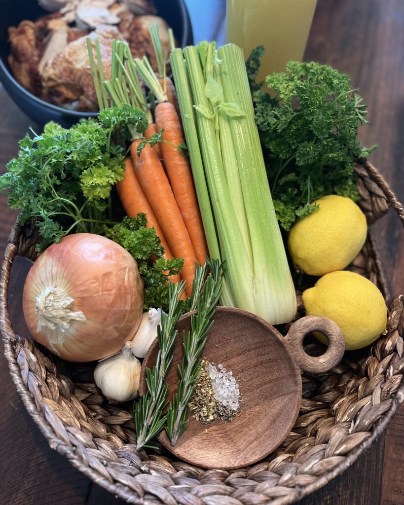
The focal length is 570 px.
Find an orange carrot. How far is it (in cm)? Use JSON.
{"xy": [181, 177], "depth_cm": 50.5}
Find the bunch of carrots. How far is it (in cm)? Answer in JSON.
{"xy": [157, 160], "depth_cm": 50.6}
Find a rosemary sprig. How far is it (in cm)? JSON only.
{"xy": [194, 344], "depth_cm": 43.5}
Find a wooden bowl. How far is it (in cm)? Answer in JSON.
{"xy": [256, 380], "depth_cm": 46.0}
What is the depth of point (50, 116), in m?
0.54
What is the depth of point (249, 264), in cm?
48.3
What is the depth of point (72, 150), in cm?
44.6
